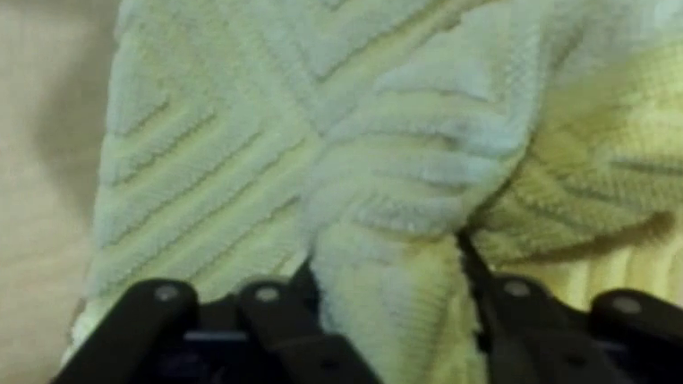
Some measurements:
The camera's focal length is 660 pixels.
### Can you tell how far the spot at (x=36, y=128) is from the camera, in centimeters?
17.9 centimeters

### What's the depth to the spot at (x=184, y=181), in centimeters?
15.6 centimeters

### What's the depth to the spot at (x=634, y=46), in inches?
5.6 inches

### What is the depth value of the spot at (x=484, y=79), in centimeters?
13.6 centimeters

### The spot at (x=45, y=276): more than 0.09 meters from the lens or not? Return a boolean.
True

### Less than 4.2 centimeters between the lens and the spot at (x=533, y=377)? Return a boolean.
False

